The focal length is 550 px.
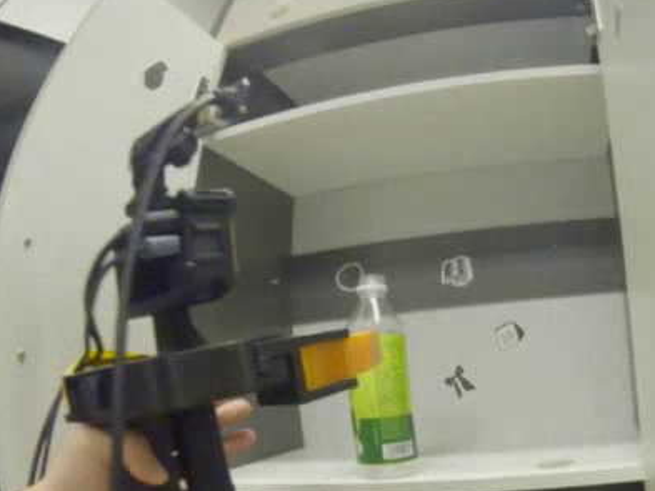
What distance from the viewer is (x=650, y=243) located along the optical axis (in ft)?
0.933

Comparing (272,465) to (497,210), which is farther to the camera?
(497,210)

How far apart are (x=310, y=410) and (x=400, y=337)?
315mm

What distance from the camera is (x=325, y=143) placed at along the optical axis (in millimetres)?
679

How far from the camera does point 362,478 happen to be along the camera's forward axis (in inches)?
18.60

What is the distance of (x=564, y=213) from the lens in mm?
682

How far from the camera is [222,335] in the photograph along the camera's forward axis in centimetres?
65.6

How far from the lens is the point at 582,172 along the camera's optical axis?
0.687 meters

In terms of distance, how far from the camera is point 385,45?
2.256 feet

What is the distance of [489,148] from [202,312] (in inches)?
16.74

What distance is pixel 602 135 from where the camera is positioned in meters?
0.614

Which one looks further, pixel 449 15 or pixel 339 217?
pixel 339 217

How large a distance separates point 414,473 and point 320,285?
0.407 meters

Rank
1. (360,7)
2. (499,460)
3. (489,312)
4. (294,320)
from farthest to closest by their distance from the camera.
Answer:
(294,320), (489,312), (360,7), (499,460)

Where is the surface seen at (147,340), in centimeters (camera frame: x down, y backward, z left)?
(9.0, -51.9, 18.9)

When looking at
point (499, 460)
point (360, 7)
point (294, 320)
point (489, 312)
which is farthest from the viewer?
point (294, 320)

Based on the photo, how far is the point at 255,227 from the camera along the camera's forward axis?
762 millimetres

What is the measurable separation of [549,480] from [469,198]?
1.583 feet

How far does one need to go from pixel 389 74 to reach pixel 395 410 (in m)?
0.534

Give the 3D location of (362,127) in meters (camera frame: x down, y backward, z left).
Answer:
(-0.159, -0.636, -0.030)

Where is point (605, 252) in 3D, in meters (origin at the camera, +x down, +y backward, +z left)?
(0.001, -0.643, -0.365)

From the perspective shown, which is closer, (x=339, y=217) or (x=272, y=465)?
(x=272, y=465)

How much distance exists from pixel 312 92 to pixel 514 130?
1.102 ft
